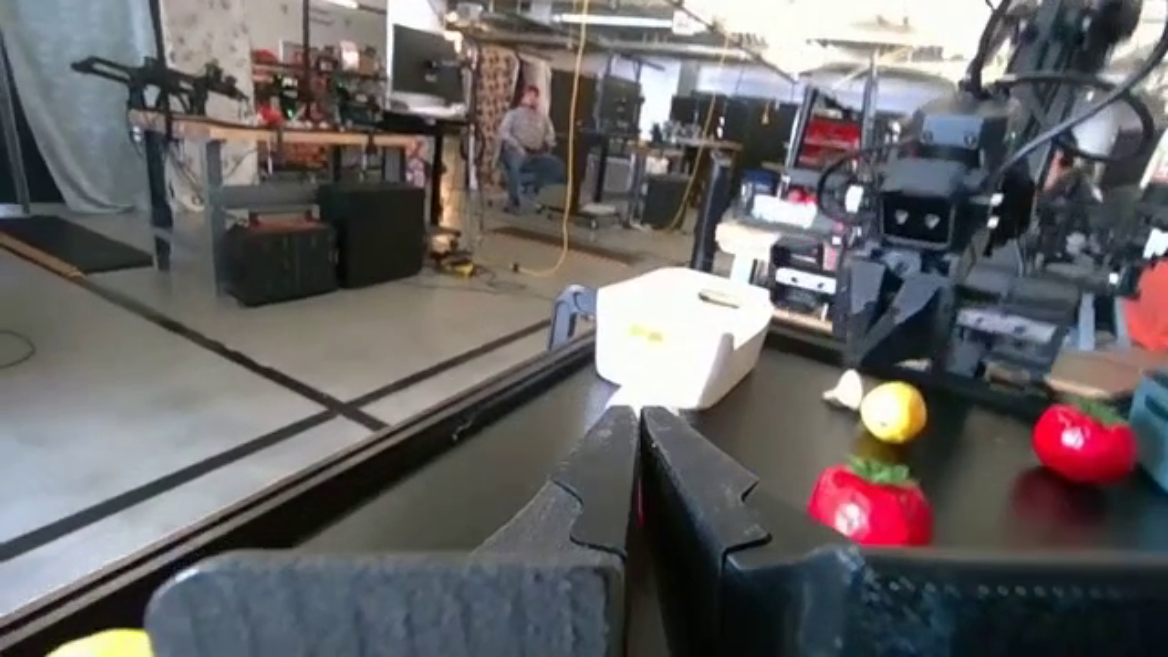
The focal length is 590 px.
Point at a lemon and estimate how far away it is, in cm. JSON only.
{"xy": [895, 413], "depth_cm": 52.1}
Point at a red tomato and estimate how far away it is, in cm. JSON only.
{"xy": [1084, 448], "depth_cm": 48.6}
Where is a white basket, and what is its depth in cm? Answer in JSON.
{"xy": [687, 367], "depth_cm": 54.2}
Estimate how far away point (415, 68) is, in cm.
370.0
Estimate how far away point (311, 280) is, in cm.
329.2
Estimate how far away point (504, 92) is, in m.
5.043
